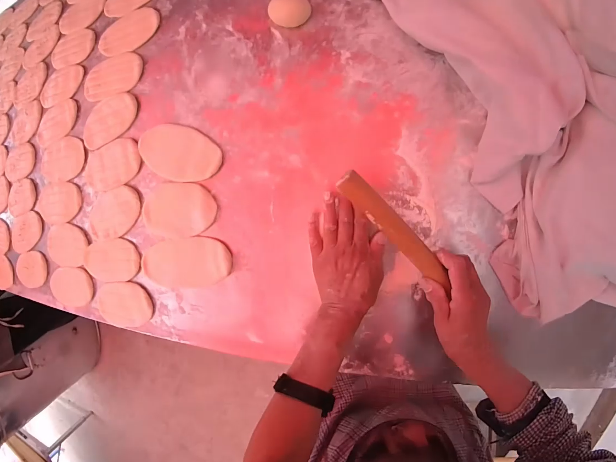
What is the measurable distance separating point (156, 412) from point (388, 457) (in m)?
1.864

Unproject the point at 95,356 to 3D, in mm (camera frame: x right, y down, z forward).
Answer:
(-1290, 708, 1626)

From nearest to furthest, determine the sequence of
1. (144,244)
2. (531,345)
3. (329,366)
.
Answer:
(329,366), (531,345), (144,244)

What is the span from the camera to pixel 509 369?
312 mm

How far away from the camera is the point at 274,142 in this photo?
0.450 m

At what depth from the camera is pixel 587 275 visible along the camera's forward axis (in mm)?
344

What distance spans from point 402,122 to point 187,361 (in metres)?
1.532

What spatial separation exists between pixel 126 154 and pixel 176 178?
0.114m

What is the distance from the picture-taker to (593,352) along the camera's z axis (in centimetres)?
38.3

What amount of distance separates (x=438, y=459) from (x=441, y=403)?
177 millimetres

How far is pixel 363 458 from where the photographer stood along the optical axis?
0.394 meters

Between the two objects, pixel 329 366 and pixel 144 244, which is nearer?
pixel 329 366

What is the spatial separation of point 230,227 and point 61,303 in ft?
1.478

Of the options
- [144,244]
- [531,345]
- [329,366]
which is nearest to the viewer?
[329,366]

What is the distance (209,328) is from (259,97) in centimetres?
35.9

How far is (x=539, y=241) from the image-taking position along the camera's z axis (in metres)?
0.358

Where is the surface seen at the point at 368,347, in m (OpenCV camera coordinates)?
(0.088, 0.167, 0.459)

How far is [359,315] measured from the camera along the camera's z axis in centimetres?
39.7

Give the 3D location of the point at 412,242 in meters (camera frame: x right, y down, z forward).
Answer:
(0.113, 0.010, 0.353)

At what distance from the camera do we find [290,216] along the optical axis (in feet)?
1.512

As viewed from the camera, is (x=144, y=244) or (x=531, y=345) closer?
(x=531, y=345)

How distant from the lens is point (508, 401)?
30.2cm

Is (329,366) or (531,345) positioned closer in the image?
(329,366)
